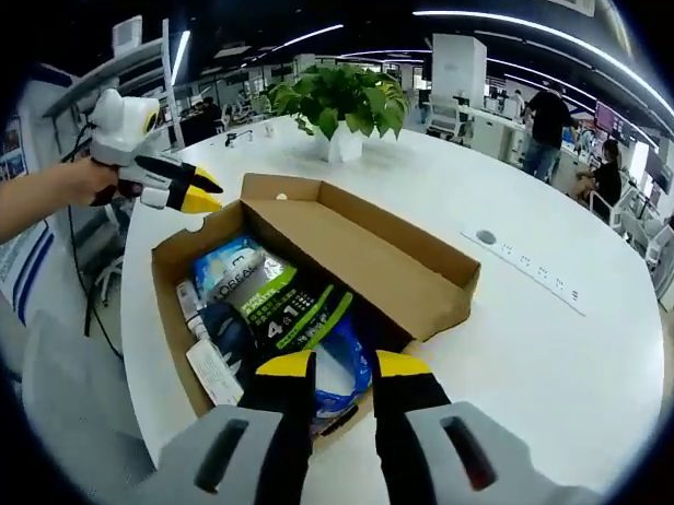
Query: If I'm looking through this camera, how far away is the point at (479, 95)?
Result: 348.1 centimeters
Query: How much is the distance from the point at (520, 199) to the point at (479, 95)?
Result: 523.2 centimeters
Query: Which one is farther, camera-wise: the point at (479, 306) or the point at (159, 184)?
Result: the point at (479, 306)
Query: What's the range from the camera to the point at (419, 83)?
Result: 435.9 centimeters
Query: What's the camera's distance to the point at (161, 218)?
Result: 48.1 centimeters
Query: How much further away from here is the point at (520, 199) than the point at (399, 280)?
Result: 23.5 centimeters
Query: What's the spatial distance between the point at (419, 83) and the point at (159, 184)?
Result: 630.8 centimeters
